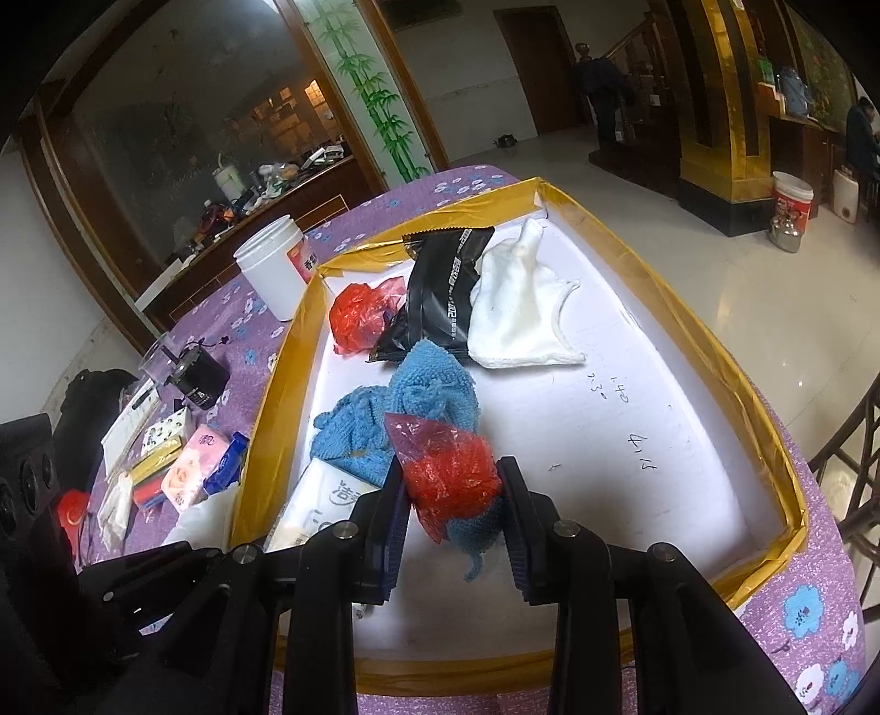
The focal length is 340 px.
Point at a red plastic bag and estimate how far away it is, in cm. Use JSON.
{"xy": [451, 473], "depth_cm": 9.5}
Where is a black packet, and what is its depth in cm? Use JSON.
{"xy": [446, 286], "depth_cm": 20.3}
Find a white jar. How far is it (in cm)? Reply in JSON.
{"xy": [275, 270], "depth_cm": 31.9}
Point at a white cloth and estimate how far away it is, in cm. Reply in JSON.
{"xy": [523, 308], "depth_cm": 17.5}
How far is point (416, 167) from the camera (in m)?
1.138
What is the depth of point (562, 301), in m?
0.198
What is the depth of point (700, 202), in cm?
132.4
